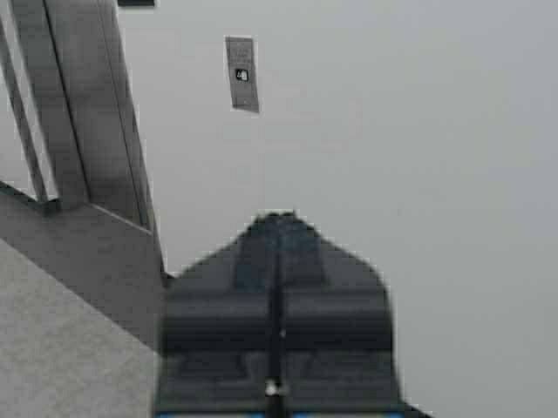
the point at <88, 30> depth value: 259 cm.
the point at <97, 98> distance to camera: 275 cm.
the point at <478, 264> camera distance: 124 cm.
